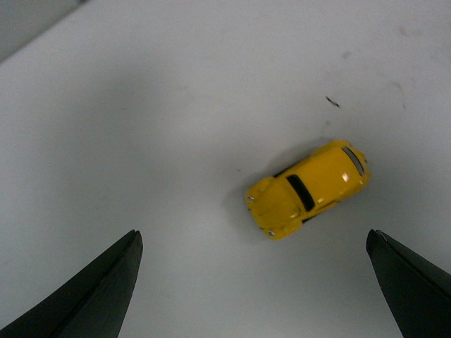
Is the yellow beetle toy located at <308, 189> less than 4.6 cm away from the gripper tips or not? (Y/N)
N.

